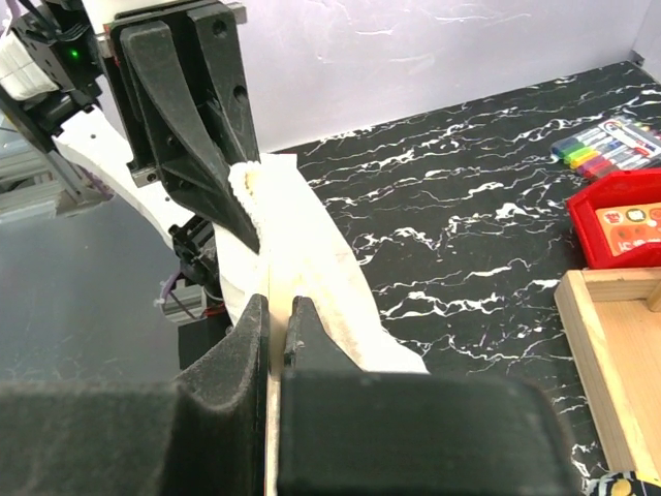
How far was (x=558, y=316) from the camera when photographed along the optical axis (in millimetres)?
547

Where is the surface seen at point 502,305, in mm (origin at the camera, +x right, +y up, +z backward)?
(212, -71, -564)

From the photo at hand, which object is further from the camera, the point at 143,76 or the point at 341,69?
the point at 341,69

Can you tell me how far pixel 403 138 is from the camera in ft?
2.534

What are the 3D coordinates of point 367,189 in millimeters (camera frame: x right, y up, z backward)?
(57, 92, -712)

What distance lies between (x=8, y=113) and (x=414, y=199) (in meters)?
0.540

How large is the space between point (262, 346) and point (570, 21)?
894 mm

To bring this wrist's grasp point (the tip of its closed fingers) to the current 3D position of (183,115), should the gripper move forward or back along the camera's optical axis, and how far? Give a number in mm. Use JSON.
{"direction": "forward", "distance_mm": 71}

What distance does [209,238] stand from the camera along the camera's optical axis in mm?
517

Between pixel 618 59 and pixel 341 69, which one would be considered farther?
pixel 618 59

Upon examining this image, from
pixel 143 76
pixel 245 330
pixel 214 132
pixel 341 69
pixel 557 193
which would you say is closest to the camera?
pixel 245 330

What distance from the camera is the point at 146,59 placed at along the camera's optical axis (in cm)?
20.5

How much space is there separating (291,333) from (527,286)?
1.758 feet

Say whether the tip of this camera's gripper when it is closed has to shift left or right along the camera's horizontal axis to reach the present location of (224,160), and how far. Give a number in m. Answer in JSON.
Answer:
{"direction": "left", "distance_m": 0.040}

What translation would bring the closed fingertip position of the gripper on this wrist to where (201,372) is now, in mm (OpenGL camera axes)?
(-8, -4, 67)

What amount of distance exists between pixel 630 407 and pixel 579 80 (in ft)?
1.982

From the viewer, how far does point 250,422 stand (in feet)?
0.203

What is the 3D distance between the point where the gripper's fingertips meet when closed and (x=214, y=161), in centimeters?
10.9

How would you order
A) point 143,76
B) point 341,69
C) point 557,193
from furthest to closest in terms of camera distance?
point 341,69
point 557,193
point 143,76

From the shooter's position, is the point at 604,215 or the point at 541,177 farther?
the point at 541,177

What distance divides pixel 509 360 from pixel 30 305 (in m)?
0.684

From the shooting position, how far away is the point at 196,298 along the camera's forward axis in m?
0.624

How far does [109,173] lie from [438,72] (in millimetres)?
573

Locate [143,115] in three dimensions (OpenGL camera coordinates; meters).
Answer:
(-0.098, 0.070, -0.230)

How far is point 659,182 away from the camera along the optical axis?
0.569 m

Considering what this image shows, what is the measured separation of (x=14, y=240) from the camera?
2.470ft

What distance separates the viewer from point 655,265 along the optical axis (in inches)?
20.36
